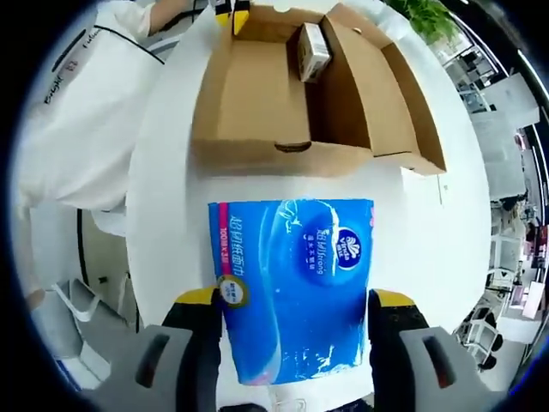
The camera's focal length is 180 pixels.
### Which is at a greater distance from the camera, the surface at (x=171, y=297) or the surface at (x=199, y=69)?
The surface at (x=199, y=69).

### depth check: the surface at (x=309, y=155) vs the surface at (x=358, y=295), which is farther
The surface at (x=309, y=155).

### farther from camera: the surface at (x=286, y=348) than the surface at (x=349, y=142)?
No.

